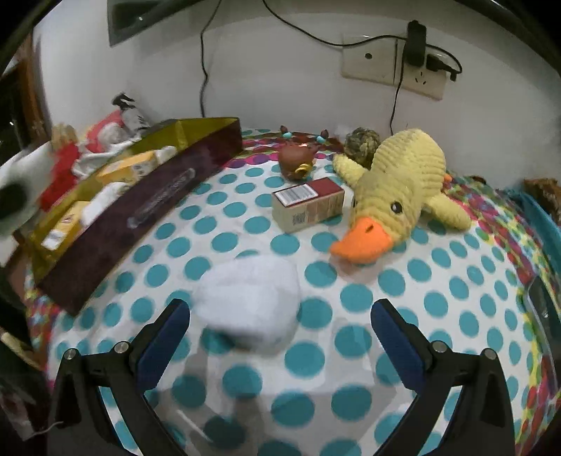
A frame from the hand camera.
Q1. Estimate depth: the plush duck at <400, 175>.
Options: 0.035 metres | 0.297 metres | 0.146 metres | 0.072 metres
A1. 0.146 metres

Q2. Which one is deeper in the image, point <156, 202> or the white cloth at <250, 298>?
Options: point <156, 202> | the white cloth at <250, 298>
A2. point <156, 202>

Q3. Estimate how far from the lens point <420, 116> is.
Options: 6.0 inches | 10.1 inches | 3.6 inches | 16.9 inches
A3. 10.1 inches

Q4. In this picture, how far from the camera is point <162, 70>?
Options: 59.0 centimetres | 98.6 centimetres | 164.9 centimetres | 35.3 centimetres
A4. 35.3 centimetres

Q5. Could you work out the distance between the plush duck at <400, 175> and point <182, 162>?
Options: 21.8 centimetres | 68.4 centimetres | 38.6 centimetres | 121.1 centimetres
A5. 21.8 centimetres

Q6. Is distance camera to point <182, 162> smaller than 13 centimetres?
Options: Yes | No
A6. No

